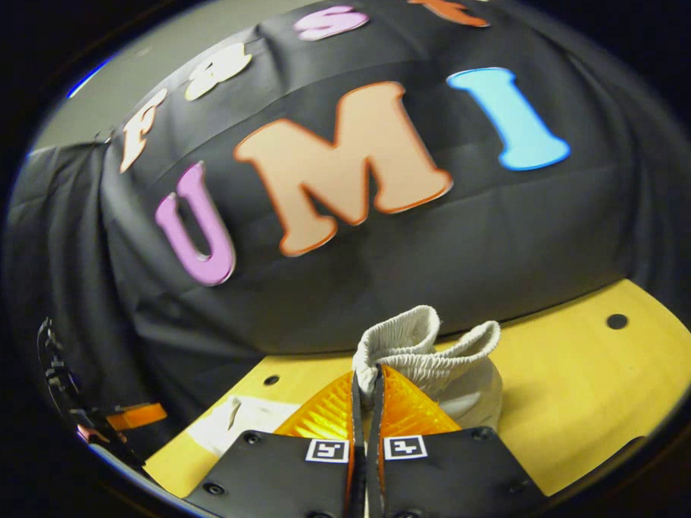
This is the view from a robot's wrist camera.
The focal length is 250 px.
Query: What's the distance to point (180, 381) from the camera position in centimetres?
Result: 65.7
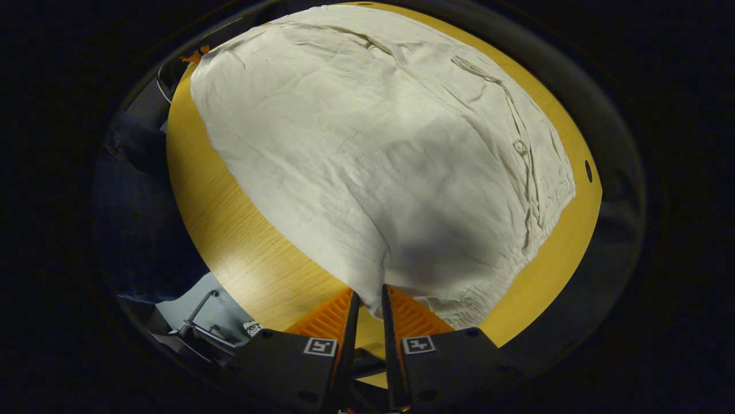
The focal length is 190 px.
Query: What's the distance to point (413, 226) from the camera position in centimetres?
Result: 13.9
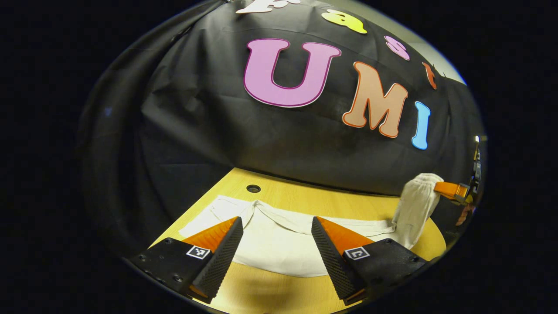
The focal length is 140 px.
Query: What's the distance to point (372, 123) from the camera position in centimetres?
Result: 42.8
